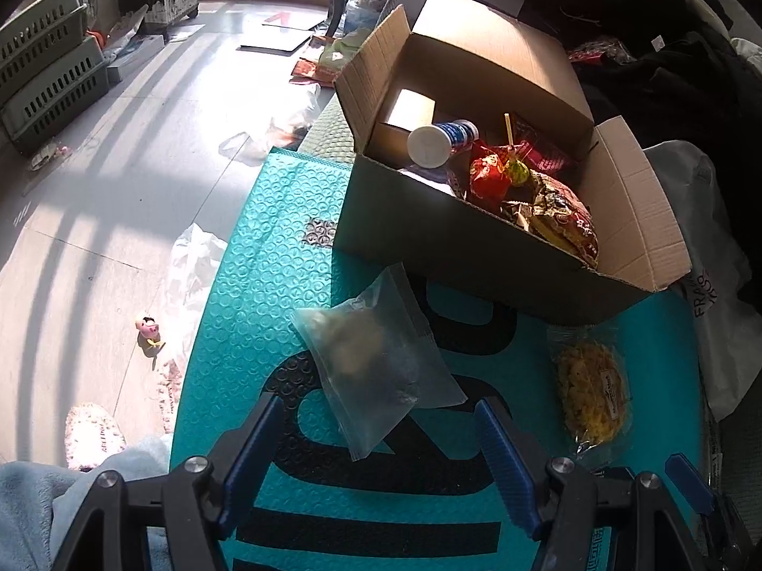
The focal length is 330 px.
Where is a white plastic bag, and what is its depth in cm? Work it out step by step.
Position in the image: (378, 362)
Opposite edges: (349, 299), (404, 416)
Size in the image = √((404 − 349)² + (416 − 299)²) = 129 px
True size ≈ 7.0 cm
Distance = focal length × true size ÷ size in the image = 330 × 7.0 ÷ 129 = 17.9 cm
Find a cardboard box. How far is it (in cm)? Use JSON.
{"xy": [483, 65], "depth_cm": 25.8}
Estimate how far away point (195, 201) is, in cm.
65.4
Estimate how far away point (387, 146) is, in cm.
23.4
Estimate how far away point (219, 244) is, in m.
0.480
